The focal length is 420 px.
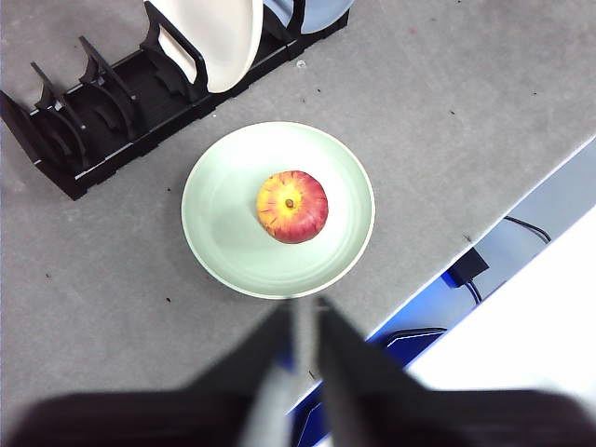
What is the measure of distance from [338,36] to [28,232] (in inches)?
16.97

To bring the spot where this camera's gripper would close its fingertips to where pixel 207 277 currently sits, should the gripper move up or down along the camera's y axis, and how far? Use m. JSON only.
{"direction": "down", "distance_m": 0.028}

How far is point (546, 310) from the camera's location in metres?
0.431

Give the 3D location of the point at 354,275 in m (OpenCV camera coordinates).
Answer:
(0.051, 0.053, 0.438)

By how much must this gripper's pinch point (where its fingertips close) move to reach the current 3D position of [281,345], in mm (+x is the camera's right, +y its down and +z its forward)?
(-5, 1, -36)

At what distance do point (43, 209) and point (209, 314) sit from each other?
21.4cm

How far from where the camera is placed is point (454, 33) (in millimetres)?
560

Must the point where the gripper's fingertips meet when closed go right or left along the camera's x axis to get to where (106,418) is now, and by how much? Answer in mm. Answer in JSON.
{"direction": "left", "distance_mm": 25}

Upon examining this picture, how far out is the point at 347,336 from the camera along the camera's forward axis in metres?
0.101

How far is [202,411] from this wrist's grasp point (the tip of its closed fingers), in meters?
0.080

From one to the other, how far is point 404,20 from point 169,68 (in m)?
0.312

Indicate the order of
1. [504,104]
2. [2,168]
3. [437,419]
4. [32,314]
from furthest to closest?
1. [504,104]
2. [2,168]
3. [32,314]
4. [437,419]

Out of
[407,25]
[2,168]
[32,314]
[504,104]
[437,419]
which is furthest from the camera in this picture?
[407,25]

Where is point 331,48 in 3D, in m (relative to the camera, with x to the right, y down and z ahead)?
(0.033, -0.226, 0.545)

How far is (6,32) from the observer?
53.7cm

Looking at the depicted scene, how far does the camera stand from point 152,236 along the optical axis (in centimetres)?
44.7

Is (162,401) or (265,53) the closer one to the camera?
(162,401)

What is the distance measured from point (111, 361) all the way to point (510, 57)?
0.585 metres

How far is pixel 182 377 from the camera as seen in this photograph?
1.303 ft

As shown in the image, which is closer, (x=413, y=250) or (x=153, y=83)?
(x=413, y=250)

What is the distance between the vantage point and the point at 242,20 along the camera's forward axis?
429mm

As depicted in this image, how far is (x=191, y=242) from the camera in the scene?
417 millimetres

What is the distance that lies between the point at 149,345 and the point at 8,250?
0.181m

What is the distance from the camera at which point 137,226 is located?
1.476 ft

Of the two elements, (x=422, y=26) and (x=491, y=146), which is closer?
(x=491, y=146)

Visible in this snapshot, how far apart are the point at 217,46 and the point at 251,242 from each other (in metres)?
0.223

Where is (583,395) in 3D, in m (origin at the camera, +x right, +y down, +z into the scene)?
(0.262, 0.161, 0.398)
